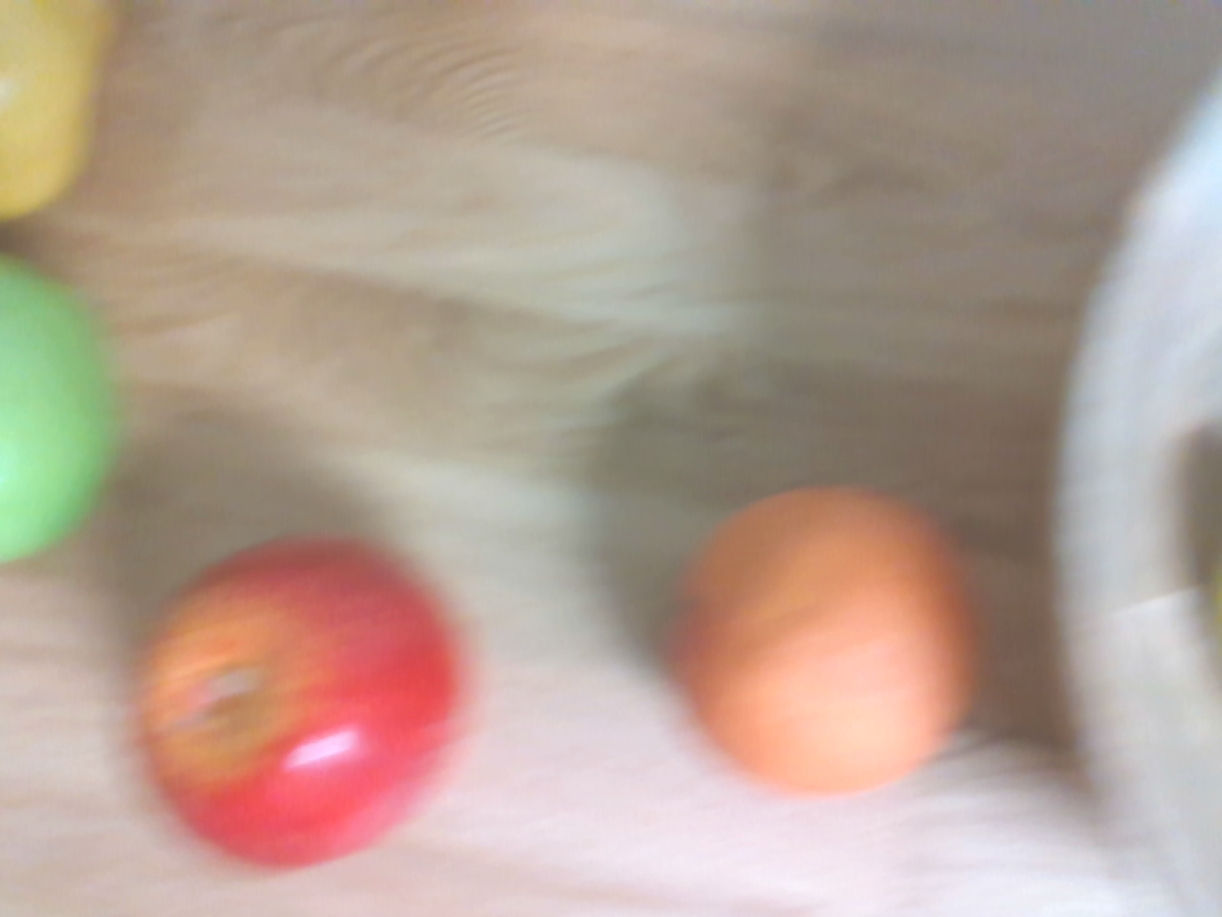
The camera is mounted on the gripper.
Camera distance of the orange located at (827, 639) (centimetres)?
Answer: 26.9 centimetres.
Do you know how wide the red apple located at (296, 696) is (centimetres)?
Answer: 7.2 centimetres.
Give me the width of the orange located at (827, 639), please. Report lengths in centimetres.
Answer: 7.3 centimetres.
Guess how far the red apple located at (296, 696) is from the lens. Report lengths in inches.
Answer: 10.3 inches.
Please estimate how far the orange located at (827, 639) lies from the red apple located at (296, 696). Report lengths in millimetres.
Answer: 122 millimetres.
